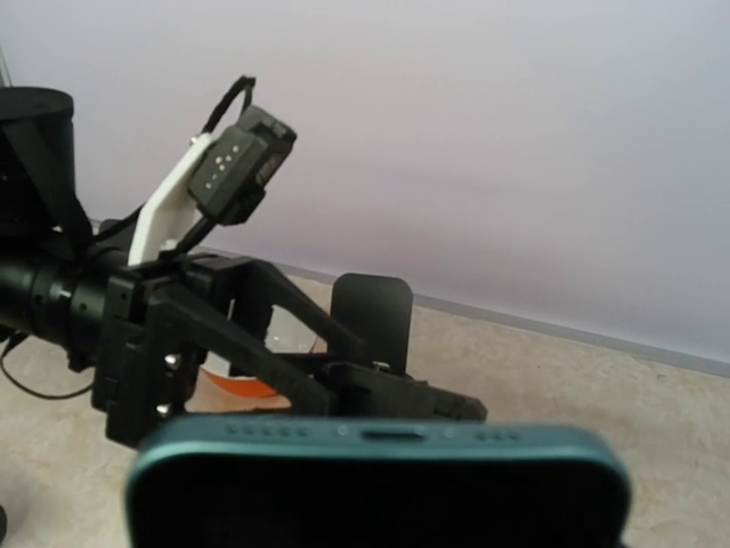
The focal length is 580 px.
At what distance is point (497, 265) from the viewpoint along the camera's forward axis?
623 mm

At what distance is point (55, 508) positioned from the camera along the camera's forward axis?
1.425ft

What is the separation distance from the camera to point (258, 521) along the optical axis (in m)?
0.072

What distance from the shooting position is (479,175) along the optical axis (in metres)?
0.576

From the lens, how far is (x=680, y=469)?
0.445 meters

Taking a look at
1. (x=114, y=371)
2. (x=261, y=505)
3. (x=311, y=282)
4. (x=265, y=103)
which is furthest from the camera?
(x=311, y=282)

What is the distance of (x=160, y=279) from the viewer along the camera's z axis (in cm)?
24.3

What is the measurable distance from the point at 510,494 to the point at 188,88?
67.8 cm

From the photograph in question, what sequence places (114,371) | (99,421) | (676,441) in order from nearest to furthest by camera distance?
1. (114,371)
2. (676,441)
3. (99,421)

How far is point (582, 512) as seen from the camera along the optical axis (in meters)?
0.075

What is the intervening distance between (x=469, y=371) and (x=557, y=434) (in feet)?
1.624

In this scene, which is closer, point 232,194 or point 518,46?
point 232,194

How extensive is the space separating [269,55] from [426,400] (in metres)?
0.472

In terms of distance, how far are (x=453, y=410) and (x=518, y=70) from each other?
0.378 m

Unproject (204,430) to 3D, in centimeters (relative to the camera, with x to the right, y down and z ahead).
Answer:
(-1.9, 2.0, 7.0)

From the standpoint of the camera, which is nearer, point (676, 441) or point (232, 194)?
point (232, 194)

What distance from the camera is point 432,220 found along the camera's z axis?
0.627 meters

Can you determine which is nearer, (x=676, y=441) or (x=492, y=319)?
(x=676, y=441)

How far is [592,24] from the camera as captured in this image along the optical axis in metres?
0.454

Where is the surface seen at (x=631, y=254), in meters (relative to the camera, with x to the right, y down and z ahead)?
(0.273, -0.020, 0.551)

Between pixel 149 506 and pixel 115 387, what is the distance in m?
0.164

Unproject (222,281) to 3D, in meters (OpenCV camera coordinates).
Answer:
(-0.066, 0.003, 0.277)

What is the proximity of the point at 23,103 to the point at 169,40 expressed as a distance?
1.457ft
